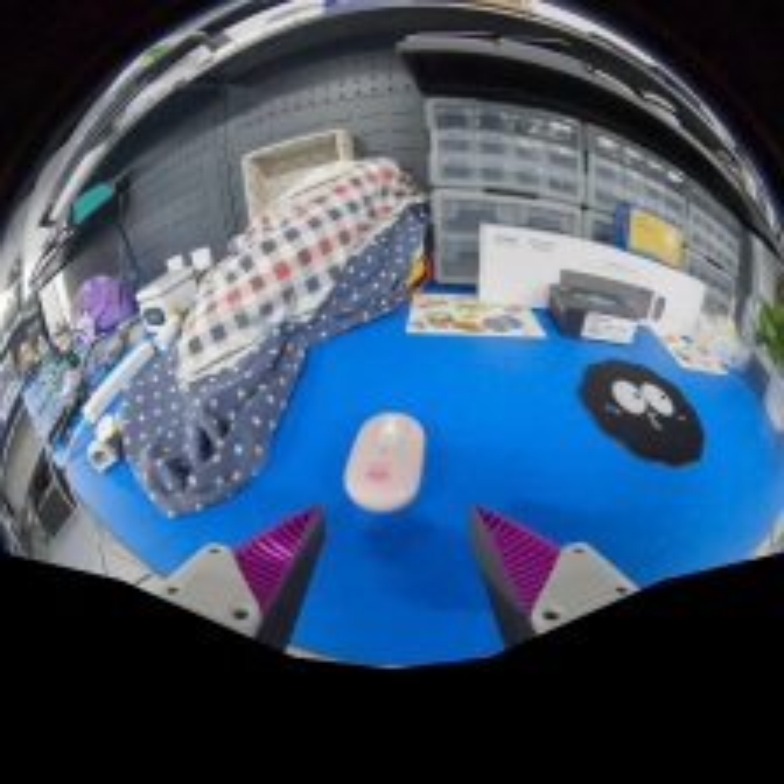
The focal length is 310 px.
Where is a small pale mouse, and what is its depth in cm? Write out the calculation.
Pixel: (386, 460)
Opposite edges: (348, 462), (421, 462)
Size in pixels = 421 - 348 = 73 px
Real size ≈ 5.8 cm
Depth = focal length · real size / size in pixels = 310 · 5.8 / 73 = 24.6 cm
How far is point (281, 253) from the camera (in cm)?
35.1
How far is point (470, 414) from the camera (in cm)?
30.7
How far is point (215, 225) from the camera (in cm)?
69.6
